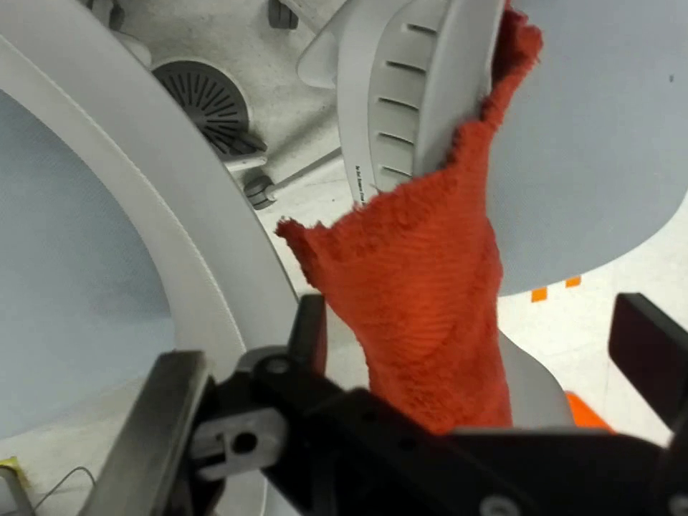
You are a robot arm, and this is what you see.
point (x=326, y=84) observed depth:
0.669 metres
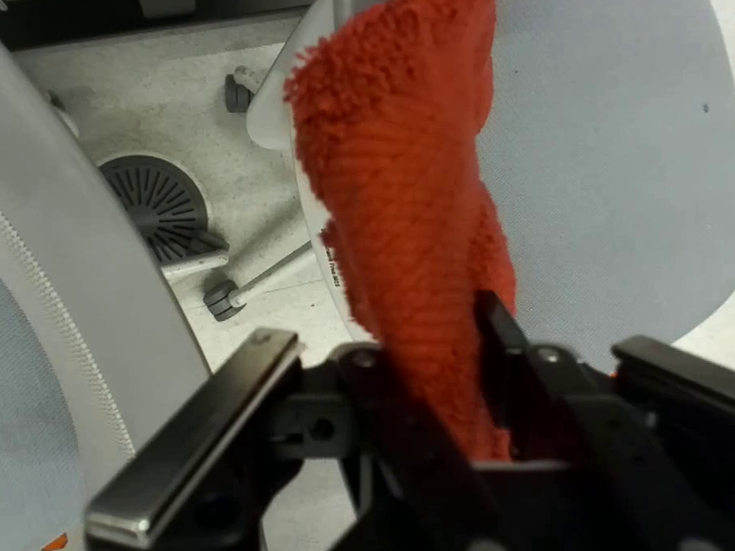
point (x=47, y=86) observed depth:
0.967 metres
